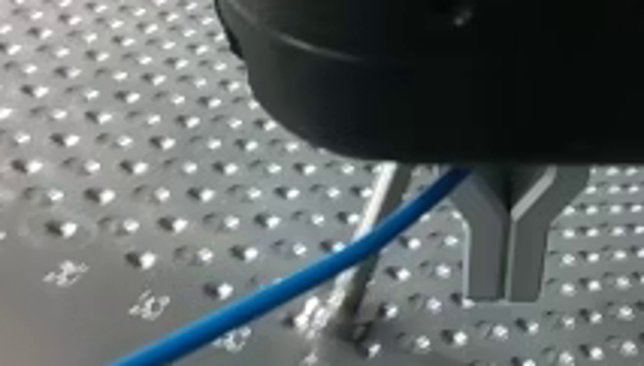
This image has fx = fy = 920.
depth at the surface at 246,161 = 29.1 cm
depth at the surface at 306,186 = 29.0 cm
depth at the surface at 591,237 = 32.1 cm
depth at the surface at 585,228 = 32.7 cm
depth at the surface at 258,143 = 30.5 cm
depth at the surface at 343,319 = 22.9 cm
